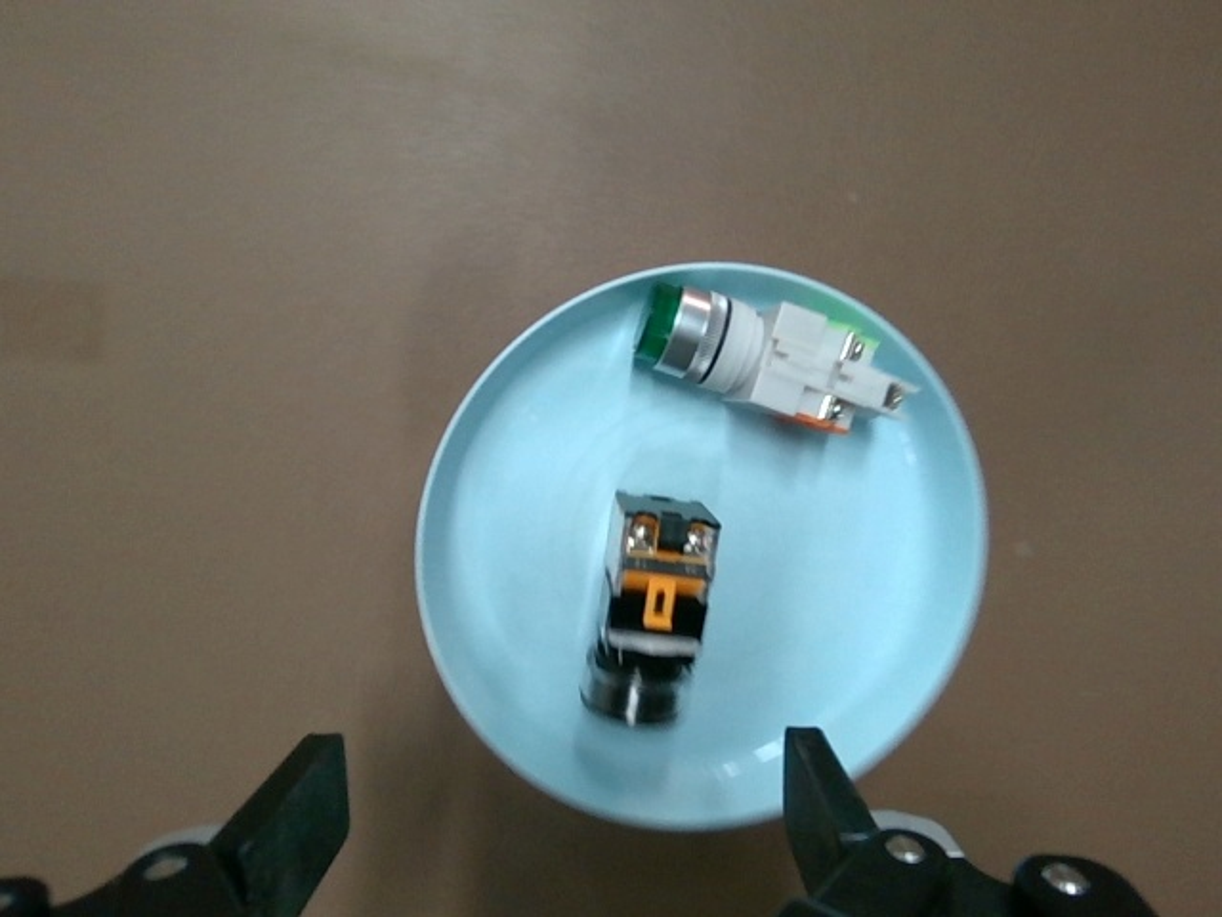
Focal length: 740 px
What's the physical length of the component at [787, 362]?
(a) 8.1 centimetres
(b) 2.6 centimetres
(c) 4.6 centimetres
(a)
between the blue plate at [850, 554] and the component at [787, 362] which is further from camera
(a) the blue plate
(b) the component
(a)
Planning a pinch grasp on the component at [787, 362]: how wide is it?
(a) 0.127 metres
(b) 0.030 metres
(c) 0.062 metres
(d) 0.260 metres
(b)
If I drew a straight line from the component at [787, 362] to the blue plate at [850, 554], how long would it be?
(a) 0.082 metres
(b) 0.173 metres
(a)
